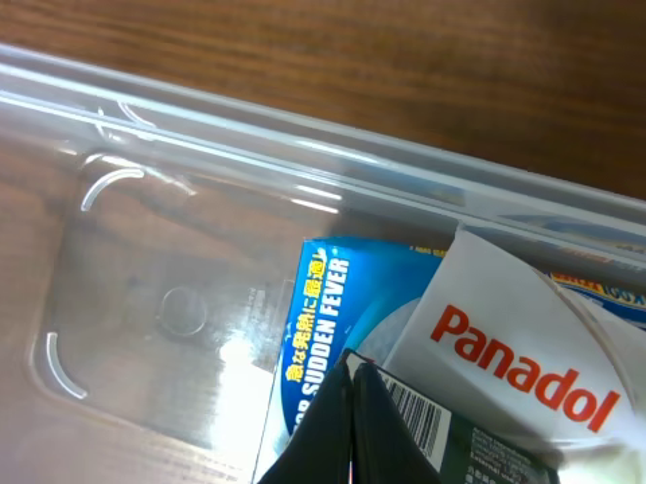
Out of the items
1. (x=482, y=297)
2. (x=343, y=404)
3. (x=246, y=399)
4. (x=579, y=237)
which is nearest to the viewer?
(x=343, y=404)

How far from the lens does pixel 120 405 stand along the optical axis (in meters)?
0.192

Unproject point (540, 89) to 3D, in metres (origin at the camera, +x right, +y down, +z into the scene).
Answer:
(0.084, -0.059, 0.163)

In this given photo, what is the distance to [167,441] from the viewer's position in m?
0.188

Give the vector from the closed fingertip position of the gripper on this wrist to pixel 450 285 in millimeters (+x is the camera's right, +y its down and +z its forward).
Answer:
(28, -23, 21)

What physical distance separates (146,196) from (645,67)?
0.206m

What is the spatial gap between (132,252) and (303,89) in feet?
0.327

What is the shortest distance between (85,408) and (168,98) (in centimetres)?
13.8

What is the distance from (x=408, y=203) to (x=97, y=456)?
17.1cm

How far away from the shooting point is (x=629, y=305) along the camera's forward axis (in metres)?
0.130

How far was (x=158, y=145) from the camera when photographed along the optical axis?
189 mm

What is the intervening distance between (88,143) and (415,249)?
0.150 meters

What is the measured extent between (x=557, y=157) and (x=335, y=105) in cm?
8.9

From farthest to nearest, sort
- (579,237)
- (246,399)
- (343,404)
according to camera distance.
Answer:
(246,399)
(579,237)
(343,404)

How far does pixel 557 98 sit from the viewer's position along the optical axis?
16.2 centimetres

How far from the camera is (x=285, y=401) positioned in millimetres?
141

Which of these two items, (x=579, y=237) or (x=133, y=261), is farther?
(x=133, y=261)

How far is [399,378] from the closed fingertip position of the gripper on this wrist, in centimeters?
2.8

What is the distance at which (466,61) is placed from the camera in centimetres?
16.8

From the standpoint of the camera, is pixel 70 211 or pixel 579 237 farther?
pixel 70 211

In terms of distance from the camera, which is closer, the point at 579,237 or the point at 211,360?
the point at 579,237

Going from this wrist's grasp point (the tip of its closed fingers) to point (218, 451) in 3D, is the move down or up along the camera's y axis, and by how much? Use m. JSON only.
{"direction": "down", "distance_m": 0.053}

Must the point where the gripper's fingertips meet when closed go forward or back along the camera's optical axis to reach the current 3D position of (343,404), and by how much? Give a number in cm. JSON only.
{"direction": "back", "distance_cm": 2.1}

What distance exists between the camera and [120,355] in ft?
0.629

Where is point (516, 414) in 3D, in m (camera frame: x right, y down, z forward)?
(0.050, 0.045, 0.109)

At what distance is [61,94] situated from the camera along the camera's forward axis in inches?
7.76

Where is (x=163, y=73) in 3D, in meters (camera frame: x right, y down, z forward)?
(-0.067, -0.072, 0.189)
